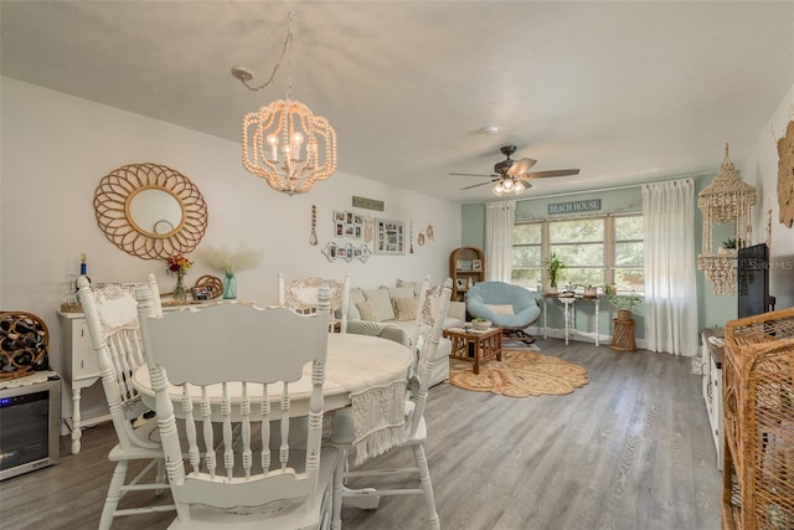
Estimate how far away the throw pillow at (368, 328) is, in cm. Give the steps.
Endpoints: (346, 325), (383, 330)
Actual span ≈ 37.5 cm
Apparent span = √((383 - 346)² + (330 - 325)²) = 37 px
Focal length ≈ 360 px
Depth = focal length × actual span / apparent span = 360 × 37.5 / 37 = 364.9 cm
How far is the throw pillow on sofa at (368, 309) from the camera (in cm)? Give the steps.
Endpoints: (364, 300), (377, 321)
Actual span ≈ 29.1 cm
Apparent span = √((377 - 364)² + (321 - 300)²) = 25 px
Depth = focal length × actual span / apparent span = 360 × 29.1 / 25 = 419.0 cm
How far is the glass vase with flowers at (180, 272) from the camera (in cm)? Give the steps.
Endpoints: (183, 254), (174, 299)
Actual span ≈ 37.6 cm
Apparent span = √((183 - 174)² + (299 - 254)²) = 46 px
Depth = focal length × actual span / apparent span = 360 × 37.6 / 46 = 294.3 cm
